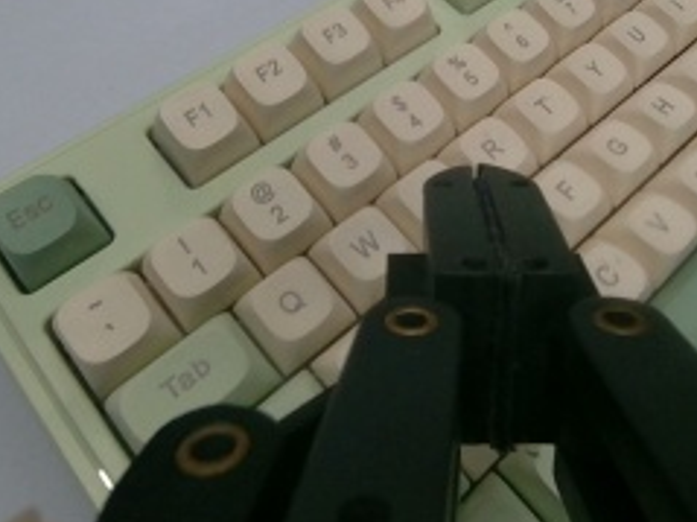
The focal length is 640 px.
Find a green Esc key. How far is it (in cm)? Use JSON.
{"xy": [45, 228], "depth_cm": 12.2}
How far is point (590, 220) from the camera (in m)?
0.140
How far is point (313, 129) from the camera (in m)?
0.149
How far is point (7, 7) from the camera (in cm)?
20.6
